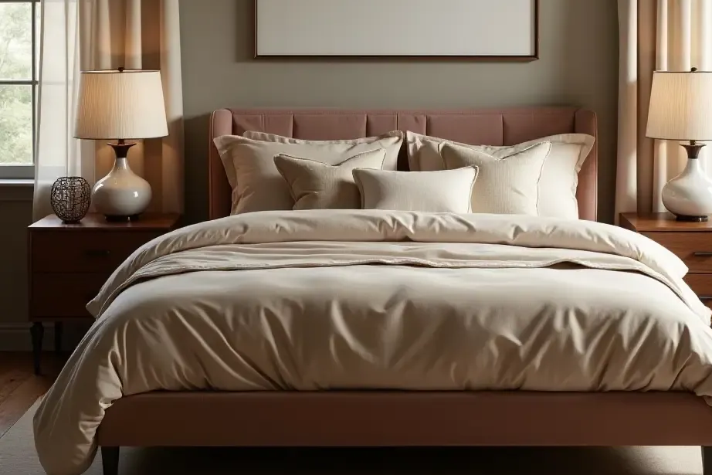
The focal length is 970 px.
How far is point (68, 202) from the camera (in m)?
4.383
